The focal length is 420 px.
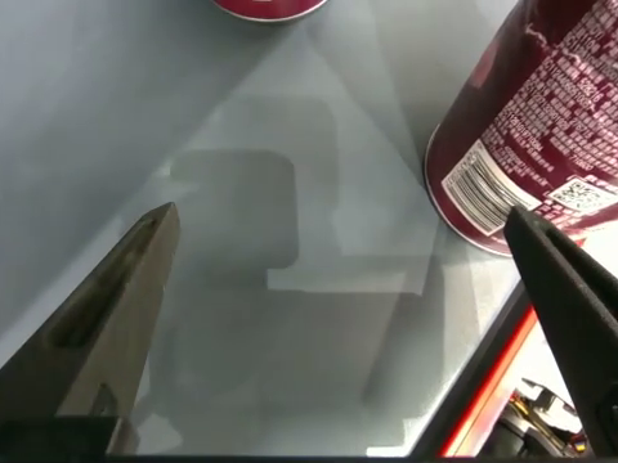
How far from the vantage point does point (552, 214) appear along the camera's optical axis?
0.12 meters

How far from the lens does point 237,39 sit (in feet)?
0.59

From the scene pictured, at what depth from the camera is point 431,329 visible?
0.14 m

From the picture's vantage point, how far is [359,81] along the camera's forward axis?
0.570ft

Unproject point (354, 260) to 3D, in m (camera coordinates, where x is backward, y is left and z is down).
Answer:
(-0.152, -0.016, 0.011)

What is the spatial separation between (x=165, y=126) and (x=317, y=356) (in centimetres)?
10.7

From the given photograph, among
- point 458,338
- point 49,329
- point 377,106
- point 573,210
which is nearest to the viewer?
point 49,329

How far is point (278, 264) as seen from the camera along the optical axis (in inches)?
5.98

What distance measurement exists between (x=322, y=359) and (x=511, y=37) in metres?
0.11

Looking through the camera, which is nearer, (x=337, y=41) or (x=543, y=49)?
(x=543, y=49)

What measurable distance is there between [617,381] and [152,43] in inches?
7.69

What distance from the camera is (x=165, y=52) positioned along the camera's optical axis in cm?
18.0

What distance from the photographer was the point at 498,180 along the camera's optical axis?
0.385ft

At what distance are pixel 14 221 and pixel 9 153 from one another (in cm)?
2.9

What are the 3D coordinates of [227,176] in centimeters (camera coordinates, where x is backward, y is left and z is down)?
(-16.2, 3.1, -2.1)

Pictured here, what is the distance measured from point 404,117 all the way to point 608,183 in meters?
0.09

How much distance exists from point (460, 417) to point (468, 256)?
5.5cm

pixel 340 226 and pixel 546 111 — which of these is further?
pixel 340 226

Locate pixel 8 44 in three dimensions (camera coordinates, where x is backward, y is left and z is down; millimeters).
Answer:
(-182, 128, -80)

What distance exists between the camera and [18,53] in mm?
181

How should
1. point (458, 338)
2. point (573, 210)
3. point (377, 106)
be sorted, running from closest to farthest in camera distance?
point (573, 210) < point (458, 338) < point (377, 106)

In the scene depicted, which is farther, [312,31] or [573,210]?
[312,31]

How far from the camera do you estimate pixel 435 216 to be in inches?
6.12
